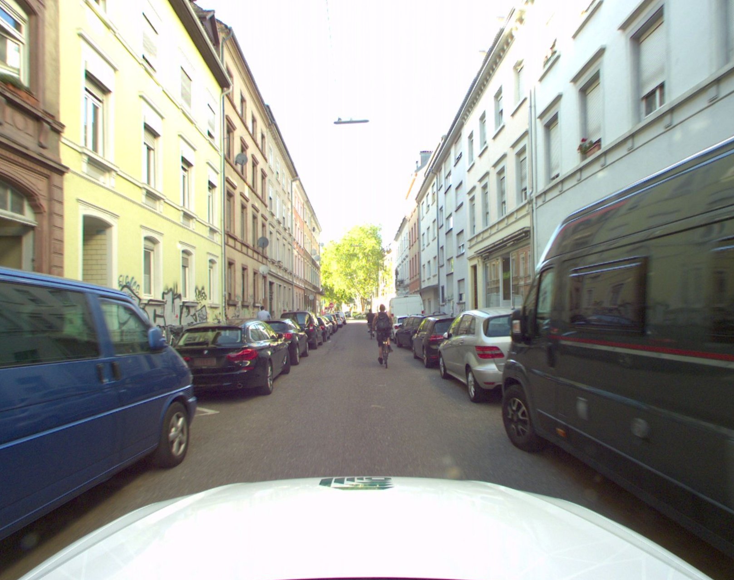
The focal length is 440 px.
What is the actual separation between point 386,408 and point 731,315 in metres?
5.29

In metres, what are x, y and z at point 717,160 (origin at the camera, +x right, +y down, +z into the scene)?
(1.73, -0.62, 2.28)

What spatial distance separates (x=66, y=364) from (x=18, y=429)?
2.02ft

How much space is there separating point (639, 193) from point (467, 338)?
5231 millimetres

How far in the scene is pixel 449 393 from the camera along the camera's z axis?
833 cm

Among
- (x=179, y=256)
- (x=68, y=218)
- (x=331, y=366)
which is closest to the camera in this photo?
(x=68, y=218)

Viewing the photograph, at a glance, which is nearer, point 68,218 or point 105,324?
point 105,324

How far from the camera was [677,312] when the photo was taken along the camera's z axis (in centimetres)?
245

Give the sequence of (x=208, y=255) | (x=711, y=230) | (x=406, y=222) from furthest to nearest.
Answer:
(x=406, y=222) > (x=208, y=255) > (x=711, y=230)

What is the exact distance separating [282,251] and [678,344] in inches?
1347

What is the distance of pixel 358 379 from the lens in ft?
32.6

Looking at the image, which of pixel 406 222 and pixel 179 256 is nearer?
pixel 179 256

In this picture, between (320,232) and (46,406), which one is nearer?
(46,406)

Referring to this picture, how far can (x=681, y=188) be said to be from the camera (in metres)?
2.54

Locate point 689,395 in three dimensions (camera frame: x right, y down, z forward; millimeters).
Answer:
(1687, 548, 2363)

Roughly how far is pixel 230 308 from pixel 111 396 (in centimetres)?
1792

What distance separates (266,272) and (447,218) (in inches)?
481

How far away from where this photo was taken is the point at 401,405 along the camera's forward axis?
721cm

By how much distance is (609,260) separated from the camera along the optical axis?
3139mm

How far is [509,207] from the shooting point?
17.2m

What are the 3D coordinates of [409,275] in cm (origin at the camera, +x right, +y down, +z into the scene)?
(462, -156, 5008)

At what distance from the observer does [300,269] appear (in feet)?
154

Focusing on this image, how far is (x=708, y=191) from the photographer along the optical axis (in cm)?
229
